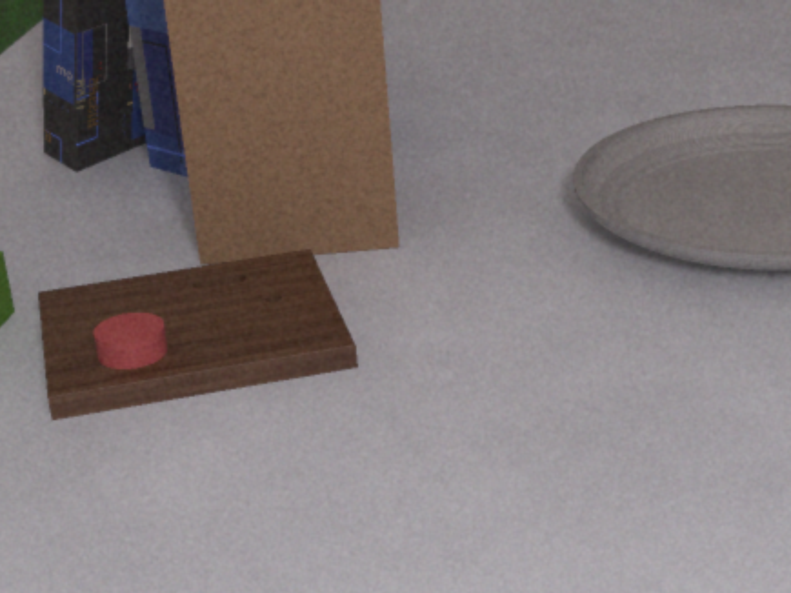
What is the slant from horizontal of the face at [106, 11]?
76 degrees
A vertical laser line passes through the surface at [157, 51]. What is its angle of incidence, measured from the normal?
90 degrees
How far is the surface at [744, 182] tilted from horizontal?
0 degrees
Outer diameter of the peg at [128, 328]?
2.7 centimetres
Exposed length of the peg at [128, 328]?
1.1 centimetres
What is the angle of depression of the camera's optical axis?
26 degrees
